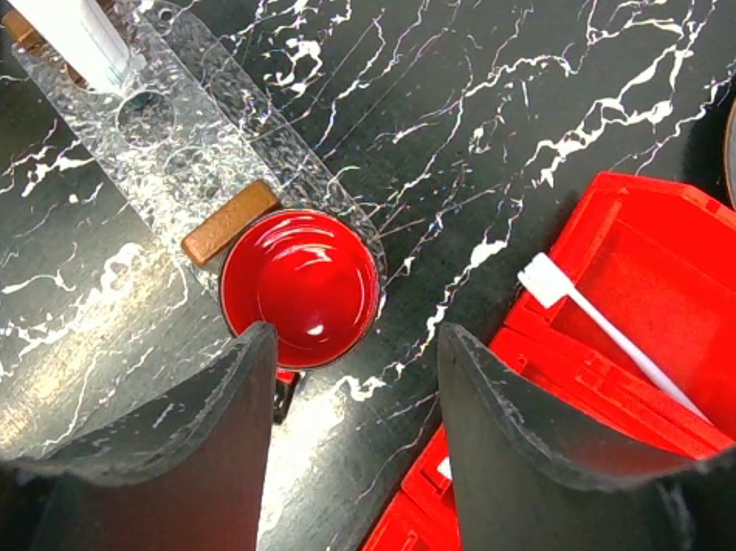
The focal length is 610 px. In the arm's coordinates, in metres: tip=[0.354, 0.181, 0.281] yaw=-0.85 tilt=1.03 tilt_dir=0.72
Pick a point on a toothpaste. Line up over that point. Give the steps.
Toothpaste: at (75, 14)
Spot straight below the gripper: (363, 352)
Error right in the image ≈ -0.141 m
Error up in the image ≈ 0.165 m
Image right, in the arm's axes = (cos(yaw), sin(yaw)) = (cos(-0.85), sin(-0.85)) = (0.660, -0.751)
Image up, in the arm's axes = (-sin(yaw), cos(yaw)) = (0.751, 0.660)
Move = error right × image right + error up × image up = -0.141 × (0.660, -0.751) + 0.165 × (0.751, 0.660) = (0.031, 0.215) m
Target = tip + move = (0.354, 0.181) + (0.031, 0.215) = (0.385, 0.396) m
Distance to move = √(0.031² + 0.215²) = 0.217 m
Lined up to begin with (within 0.02 m)? 0.217 ≥ 0.02, so no
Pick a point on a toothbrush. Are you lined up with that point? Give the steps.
Toothbrush: at (609, 333)
Spot straight below the gripper: (363, 352)
Error right in the image ≈ 0.154 m
Error up in the image ≈ 0.011 m
Image right, in the arm's axes = (cos(yaw), sin(yaw)) = (cos(-0.85), sin(-0.85)) = (0.660, -0.751)
Image up, in the arm's axes = (-sin(yaw), cos(yaw)) = (0.751, 0.660)
Move = error right × image right + error up × image up = 0.154 × (0.660, -0.751) + 0.011 × (0.751, 0.660) = (0.110, -0.108) m
Target = tip + move = (0.354, 0.181) + (0.110, -0.108) = (0.464, 0.073) m
Distance to move = √(0.110² + (-0.108)²) = 0.154 m
Lined up (within 0.02 m)? 0.154 ≥ 0.02, so no
